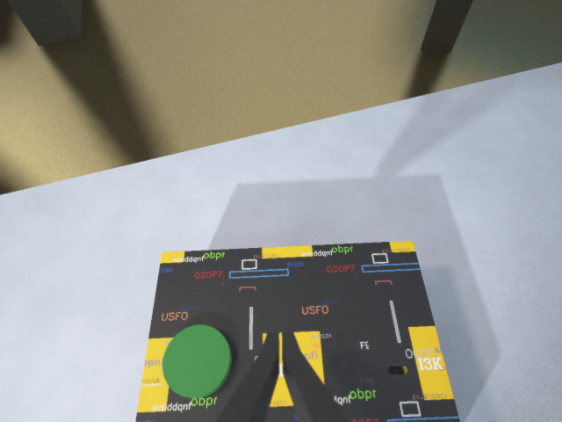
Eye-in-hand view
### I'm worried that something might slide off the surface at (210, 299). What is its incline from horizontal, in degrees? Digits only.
0

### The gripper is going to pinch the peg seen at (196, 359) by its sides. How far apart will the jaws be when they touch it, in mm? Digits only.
39

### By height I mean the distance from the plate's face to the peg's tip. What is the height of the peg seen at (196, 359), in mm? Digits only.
8

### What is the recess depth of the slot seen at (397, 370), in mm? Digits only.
7

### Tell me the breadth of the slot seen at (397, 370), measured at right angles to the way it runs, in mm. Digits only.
4

